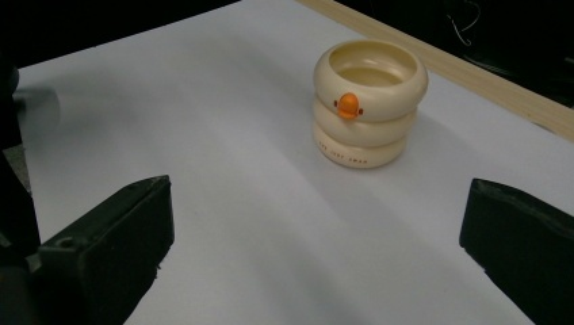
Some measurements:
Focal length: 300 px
So how far away from us is pixel (267,278) in this picture? Report lengths in inches.
Answer:
Depth: 9.5 inches.
Between pixel (271,224) and pixel (352,35), which is at greater depth?
Answer:
My answer is pixel (352,35).
Give the depth of pixel (515,153) relative to the camera. Report lengths in inches.
Answer:
Maybe 12.4 inches.
How far away from the viewer does pixel (255,92) sit? Report lengths in inches.
Answer:
The camera is 15.8 inches from pixel (255,92).
Straight-line distance, pixel (271,224) to pixel (267,278)? Report lengths in inches.
Answer:
Roughly 2.0 inches.
Along the viewing direction, how far away is pixel (58,211)? Report lengths in inches.
Answer:
Somewhere near 11.5 inches.
What's the camera depth reading for pixel (314,187)? Report lengths in inches.
Answer:
It's about 11.7 inches away.
